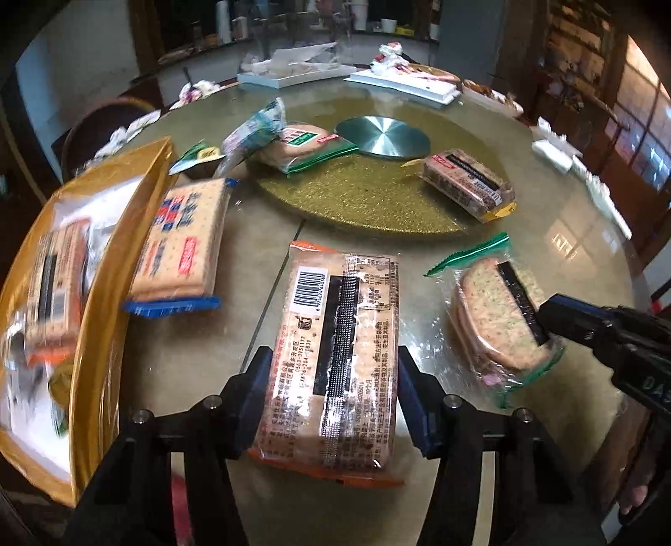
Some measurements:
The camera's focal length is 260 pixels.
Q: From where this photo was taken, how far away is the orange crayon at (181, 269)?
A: I can't see the orange crayon here.
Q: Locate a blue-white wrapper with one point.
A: (256, 125)
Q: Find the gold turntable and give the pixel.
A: (369, 197)
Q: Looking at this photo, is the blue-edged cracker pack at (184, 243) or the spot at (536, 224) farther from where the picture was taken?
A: The spot at (536, 224) is farther.
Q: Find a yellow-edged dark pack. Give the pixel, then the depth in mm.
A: (466, 185), 185 millimetres
